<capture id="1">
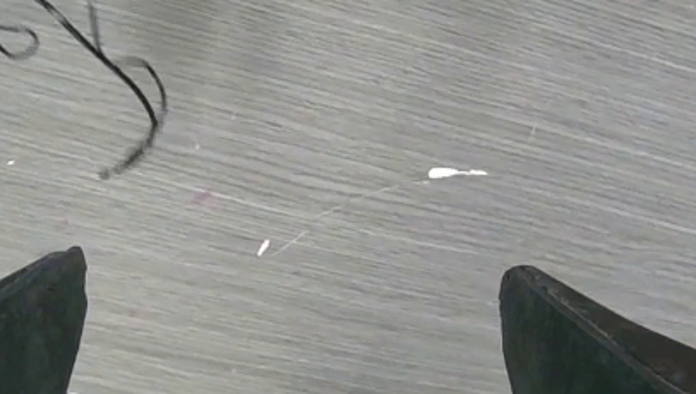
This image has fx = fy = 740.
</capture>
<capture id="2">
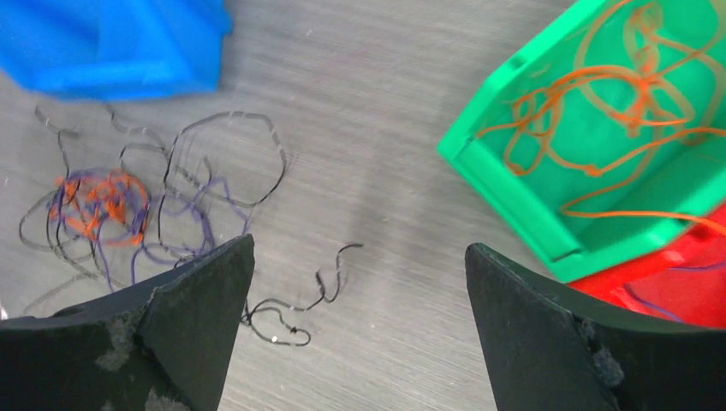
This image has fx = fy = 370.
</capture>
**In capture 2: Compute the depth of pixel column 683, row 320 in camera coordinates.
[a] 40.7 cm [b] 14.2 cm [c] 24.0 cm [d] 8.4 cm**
[c]

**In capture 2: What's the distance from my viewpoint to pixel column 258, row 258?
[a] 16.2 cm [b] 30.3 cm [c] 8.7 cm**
[b]

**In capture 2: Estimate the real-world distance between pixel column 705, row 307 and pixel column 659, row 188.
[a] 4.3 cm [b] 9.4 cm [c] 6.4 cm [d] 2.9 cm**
[b]

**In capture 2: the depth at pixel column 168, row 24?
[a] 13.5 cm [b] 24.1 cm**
[b]

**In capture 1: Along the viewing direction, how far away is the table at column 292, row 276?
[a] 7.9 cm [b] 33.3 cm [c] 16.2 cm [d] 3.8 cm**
[b]

